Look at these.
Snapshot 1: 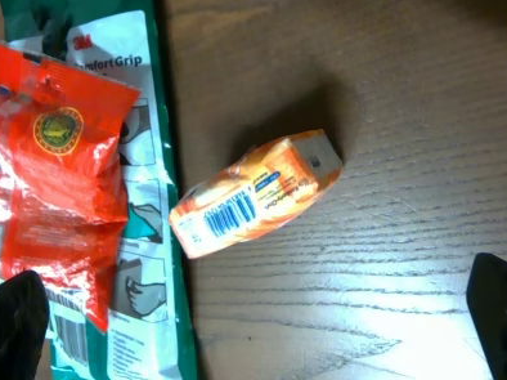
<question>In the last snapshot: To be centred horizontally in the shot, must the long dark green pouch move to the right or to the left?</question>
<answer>right</answer>
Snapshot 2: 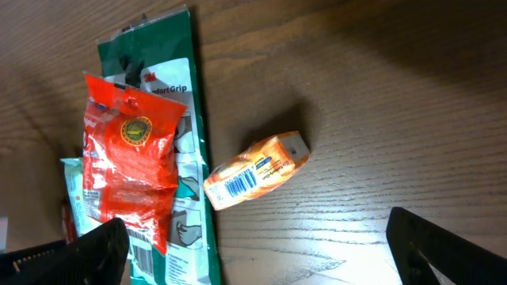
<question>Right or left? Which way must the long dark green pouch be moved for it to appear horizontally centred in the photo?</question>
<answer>right</answer>
